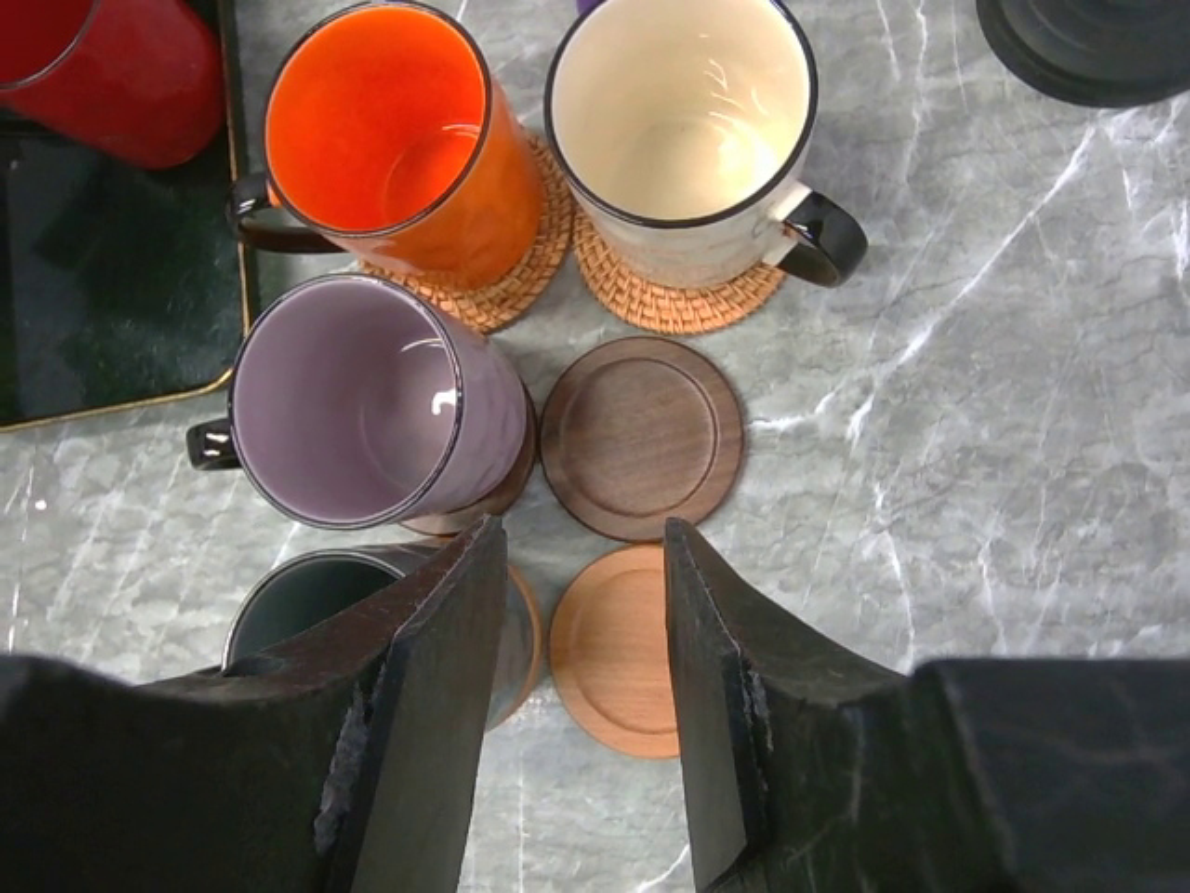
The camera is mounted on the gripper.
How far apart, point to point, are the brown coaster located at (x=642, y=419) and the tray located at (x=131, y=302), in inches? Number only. 10.9
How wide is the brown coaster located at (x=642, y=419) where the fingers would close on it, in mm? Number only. 88
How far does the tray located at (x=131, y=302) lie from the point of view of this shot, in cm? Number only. 37.7
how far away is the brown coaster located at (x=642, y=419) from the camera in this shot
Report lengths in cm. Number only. 31.9
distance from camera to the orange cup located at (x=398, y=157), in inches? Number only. 13.2
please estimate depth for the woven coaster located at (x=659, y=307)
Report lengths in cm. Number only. 32.3
